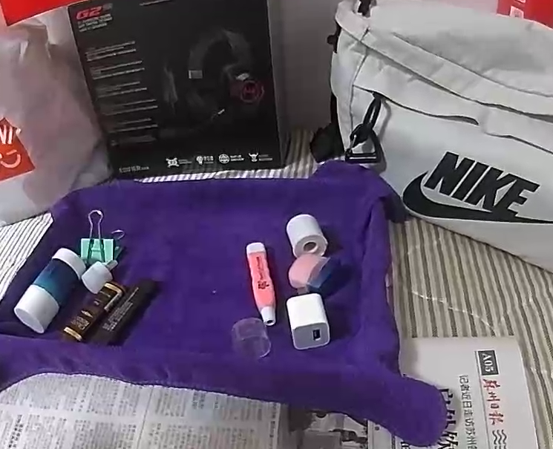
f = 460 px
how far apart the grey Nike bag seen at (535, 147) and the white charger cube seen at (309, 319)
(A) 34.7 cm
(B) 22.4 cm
B
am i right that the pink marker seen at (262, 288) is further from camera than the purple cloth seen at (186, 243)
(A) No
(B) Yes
A
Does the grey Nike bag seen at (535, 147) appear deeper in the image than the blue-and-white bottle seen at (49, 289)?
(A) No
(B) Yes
A
